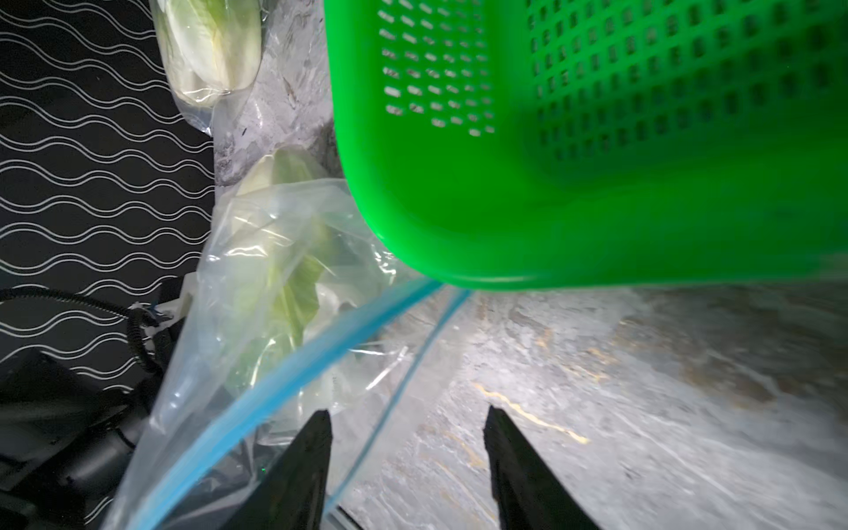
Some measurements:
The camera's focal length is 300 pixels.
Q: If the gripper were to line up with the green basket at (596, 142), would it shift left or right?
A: right
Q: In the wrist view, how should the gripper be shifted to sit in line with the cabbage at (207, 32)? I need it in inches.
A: left by 9 inches, up by 6 inches
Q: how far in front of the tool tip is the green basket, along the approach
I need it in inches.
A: 4 inches
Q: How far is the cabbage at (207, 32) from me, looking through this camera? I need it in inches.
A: 13 inches
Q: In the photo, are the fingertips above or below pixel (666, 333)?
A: below
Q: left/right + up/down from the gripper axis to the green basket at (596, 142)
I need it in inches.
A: right by 3 inches, up by 3 inches
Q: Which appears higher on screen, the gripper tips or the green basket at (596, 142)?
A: the green basket at (596, 142)
